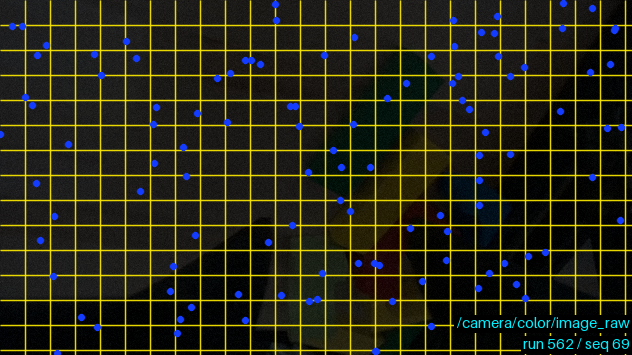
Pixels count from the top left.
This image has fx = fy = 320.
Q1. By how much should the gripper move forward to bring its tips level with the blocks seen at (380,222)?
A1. 6.6 cm.

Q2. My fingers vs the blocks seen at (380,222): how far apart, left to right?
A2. Right 2.6 cm.

